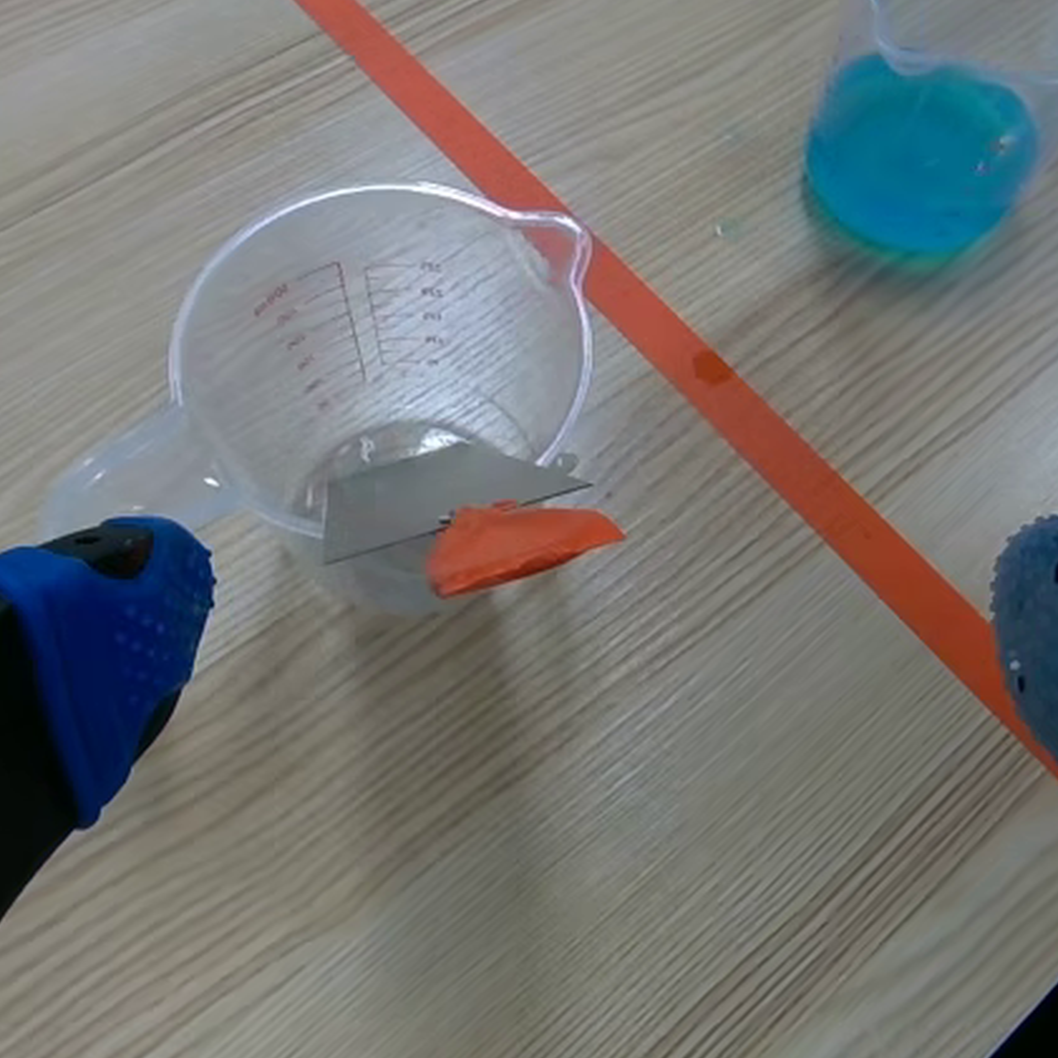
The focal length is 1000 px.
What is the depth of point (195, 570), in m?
0.110
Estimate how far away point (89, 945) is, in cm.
24.4
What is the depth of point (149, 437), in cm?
21.6
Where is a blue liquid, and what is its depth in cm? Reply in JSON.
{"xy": [923, 159], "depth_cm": 31.0}
